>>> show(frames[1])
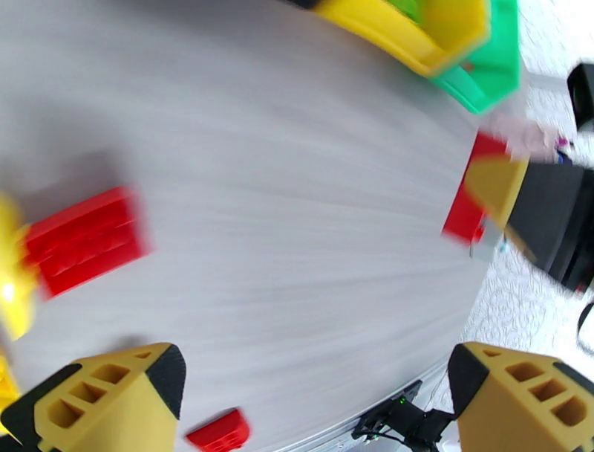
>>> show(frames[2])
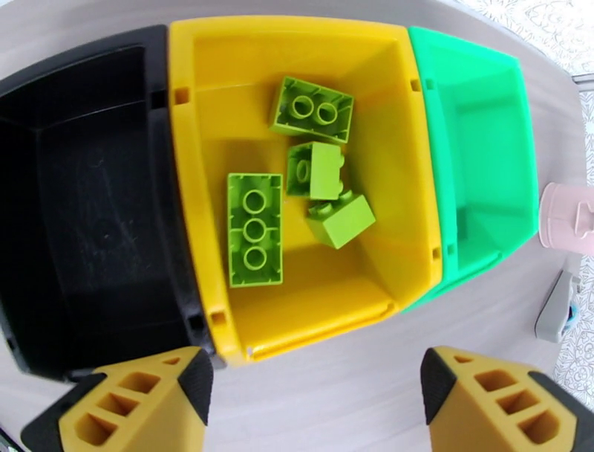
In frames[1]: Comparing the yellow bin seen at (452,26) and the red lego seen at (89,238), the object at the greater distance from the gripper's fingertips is the yellow bin.
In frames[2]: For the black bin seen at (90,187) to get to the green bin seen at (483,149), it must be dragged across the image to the right.
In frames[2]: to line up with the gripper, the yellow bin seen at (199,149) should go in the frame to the right.
